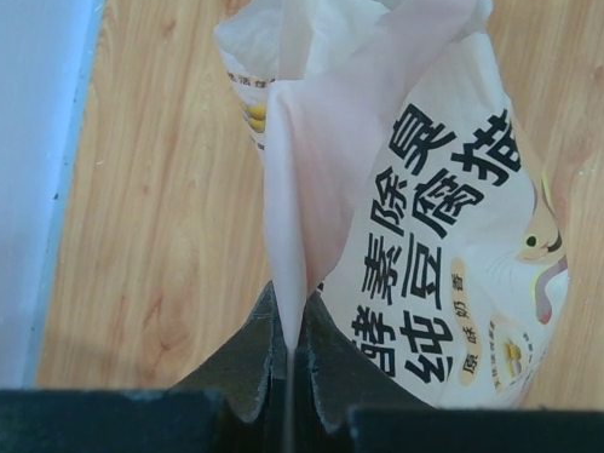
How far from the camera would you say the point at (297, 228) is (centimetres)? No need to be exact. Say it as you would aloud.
twelve centimetres
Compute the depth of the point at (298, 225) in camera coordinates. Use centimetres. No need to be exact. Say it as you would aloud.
twelve centimetres
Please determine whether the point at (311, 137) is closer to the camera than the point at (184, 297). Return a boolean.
true
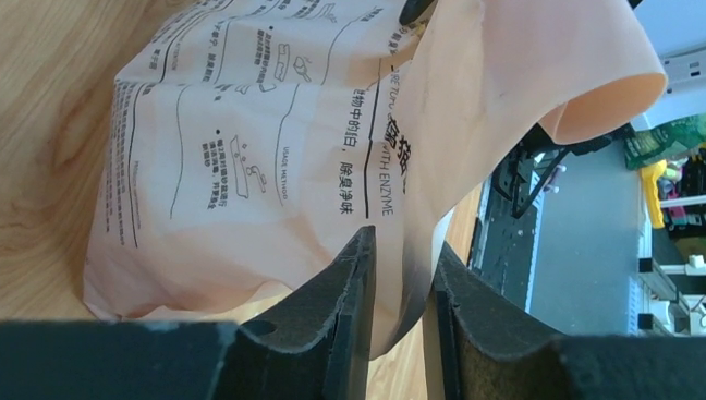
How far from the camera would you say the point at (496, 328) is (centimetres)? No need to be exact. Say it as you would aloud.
seven centimetres
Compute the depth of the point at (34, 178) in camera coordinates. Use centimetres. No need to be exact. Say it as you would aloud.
twenty-six centimetres
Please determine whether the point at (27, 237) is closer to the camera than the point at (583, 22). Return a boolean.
false
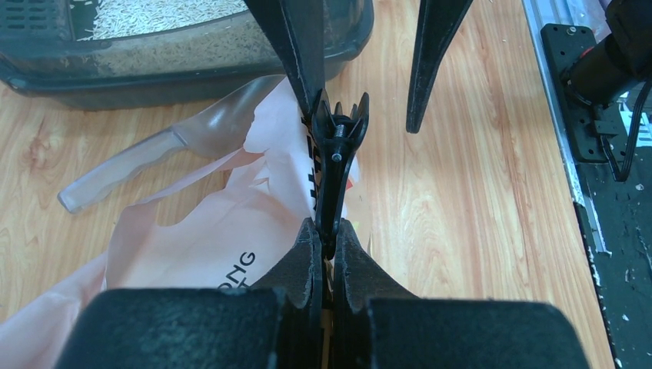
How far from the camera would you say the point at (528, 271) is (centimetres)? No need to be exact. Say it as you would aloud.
thirty-three centimetres
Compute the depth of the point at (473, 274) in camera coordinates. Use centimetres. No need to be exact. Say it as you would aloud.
thirty-three centimetres
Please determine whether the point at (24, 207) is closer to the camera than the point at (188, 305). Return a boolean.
false
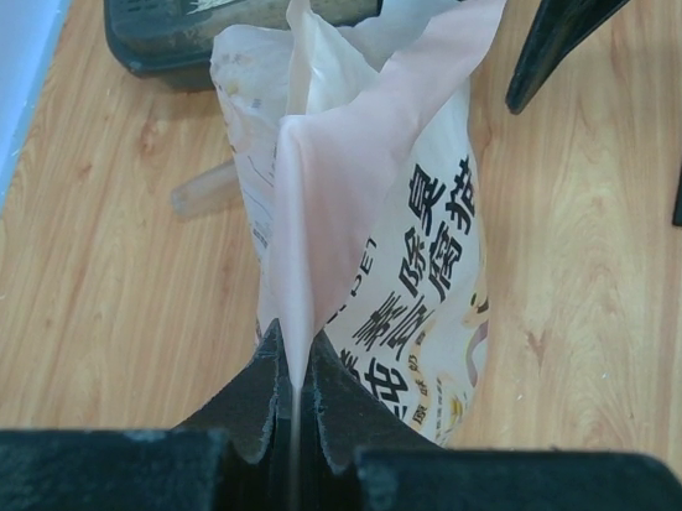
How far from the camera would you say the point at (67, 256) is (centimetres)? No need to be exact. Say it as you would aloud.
forty-eight centimetres
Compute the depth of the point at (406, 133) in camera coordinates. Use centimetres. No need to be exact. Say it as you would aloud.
fifteen centimetres
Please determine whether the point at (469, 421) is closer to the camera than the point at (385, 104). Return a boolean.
false
